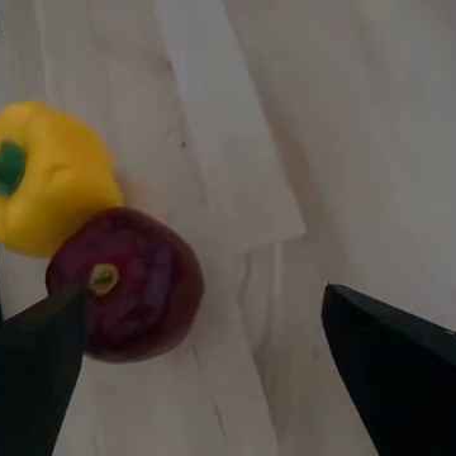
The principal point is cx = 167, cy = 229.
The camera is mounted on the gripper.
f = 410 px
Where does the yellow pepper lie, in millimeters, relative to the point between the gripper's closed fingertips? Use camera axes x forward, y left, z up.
(78, 69, 40)
